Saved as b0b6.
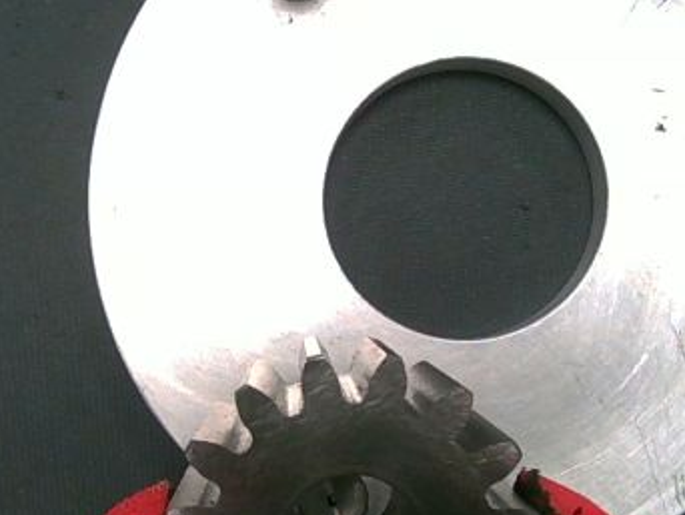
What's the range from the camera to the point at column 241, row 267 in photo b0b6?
13.6 centimetres
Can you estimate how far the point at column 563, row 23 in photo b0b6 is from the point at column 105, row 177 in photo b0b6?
8.5 centimetres
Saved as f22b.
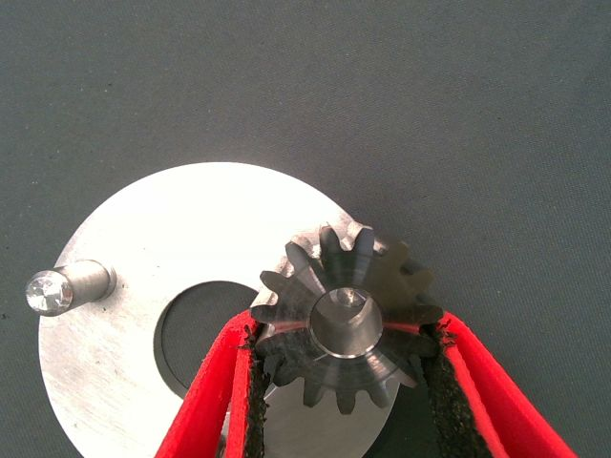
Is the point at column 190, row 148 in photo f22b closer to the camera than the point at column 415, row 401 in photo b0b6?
no
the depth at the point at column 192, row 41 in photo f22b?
13.5 centimetres
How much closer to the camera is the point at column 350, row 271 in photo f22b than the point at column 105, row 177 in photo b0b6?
5.9 centimetres
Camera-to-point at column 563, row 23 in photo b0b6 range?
14.1 centimetres
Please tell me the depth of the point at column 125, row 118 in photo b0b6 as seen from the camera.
13.7 centimetres
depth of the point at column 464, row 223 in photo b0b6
14.4 centimetres
